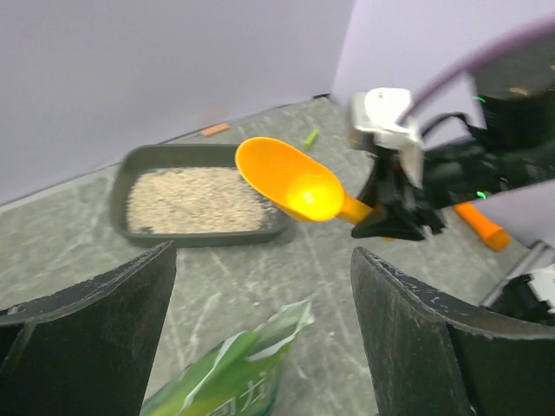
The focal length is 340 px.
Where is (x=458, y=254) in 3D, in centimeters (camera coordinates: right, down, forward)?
(39.9, 9.7, 73.9)

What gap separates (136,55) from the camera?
0.682m

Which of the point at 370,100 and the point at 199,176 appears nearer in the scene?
the point at 370,100

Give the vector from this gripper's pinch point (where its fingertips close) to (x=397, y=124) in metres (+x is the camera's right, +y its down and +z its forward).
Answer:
(0.094, -0.080, 0.096)

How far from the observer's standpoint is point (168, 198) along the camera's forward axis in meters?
0.731

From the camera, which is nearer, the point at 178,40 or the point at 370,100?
the point at 370,100

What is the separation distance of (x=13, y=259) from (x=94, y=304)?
0.689m

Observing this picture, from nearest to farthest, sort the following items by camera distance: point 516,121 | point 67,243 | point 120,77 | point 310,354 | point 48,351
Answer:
1. point 48,351
2. point 516,121
3. point 310,354
4. point 67,243
5. point 120,77

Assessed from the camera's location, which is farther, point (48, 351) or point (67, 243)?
point (67, 243)

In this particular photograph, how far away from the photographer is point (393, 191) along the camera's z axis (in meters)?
0.283

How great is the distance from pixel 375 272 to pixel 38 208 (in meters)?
0.780

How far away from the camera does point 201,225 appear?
2.289 ft

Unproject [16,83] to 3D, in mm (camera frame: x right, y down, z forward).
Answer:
(-455, -222, 589)

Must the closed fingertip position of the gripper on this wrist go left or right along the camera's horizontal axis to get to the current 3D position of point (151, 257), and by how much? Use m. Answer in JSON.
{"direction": "left", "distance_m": 0.039}

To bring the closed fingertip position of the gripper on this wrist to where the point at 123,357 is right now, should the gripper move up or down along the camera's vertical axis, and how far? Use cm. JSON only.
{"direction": "down", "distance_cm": 2.5}

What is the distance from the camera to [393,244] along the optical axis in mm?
735

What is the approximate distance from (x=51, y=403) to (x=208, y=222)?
0.640 meters

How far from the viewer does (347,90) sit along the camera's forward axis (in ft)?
3.474

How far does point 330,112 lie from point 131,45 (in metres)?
0.587

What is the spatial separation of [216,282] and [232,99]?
51.8cm

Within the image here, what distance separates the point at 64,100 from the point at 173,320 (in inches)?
18.73

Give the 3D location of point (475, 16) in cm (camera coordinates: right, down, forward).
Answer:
(41.6, -40.5, 70.0)

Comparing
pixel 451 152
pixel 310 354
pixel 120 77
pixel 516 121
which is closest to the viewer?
pixel 516 121

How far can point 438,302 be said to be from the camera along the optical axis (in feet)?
0.276

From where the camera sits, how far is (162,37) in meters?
0.688

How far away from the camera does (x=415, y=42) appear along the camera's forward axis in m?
0.823

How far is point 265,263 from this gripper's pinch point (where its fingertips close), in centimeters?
52.6
